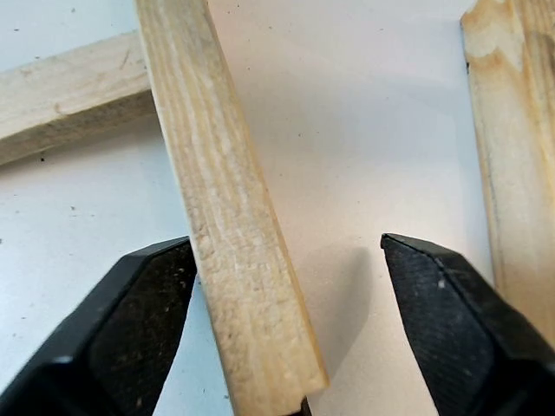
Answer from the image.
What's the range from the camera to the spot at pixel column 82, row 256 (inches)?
3.7 in
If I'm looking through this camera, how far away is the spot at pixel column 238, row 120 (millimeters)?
78 mm
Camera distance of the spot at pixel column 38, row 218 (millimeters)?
95 mm
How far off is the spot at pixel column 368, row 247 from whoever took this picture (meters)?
0.110 m
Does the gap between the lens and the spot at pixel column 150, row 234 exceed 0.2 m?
No
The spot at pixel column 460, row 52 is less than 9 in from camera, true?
Yes
